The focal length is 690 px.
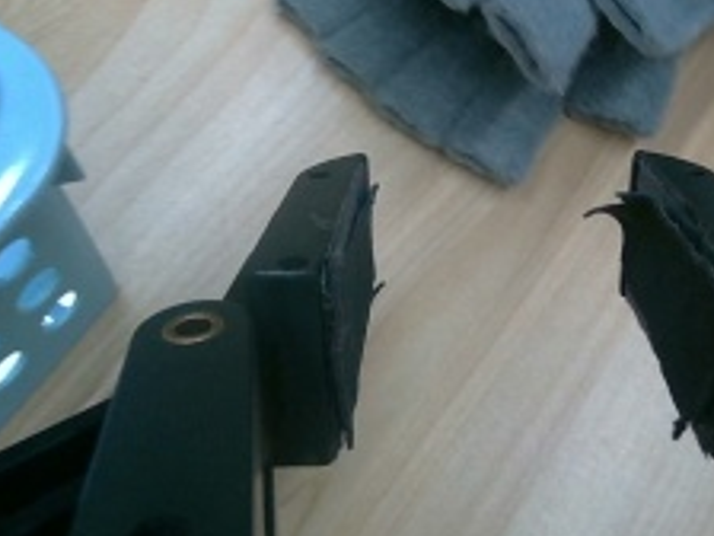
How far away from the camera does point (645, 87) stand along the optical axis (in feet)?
0.657

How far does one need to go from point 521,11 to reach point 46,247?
114mm

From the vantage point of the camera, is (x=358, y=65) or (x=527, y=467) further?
(x=358, y=65)

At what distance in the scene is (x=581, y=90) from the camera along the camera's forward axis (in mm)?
200

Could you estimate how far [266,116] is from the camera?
19.8cm

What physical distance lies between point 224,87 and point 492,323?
0.329 ft

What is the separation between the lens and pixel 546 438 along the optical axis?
0.171 metres

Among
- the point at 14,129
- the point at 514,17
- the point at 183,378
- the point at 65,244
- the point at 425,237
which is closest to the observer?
the point at 183,378

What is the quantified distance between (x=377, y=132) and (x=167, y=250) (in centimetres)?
6.5

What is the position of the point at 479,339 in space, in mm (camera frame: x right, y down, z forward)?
(32, 19, 179)

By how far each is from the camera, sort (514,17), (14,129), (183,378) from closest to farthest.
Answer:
(183,378)
(14,129)
(514,17)

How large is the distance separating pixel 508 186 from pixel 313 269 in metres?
0.126

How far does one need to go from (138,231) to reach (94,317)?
2.5cm

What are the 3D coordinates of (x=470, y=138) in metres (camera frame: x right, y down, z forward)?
(0.032, -0.037, 0.193)

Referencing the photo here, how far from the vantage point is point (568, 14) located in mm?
165

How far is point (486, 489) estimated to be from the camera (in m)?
0.166

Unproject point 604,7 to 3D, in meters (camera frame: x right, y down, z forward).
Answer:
(0.064, -0.068, 0.169)

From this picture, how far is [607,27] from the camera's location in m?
0.202

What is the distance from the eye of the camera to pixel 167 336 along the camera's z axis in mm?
76

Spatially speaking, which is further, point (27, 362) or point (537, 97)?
point (537, 97)

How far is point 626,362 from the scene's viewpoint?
179mm

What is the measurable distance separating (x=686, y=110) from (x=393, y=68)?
96 millimetres
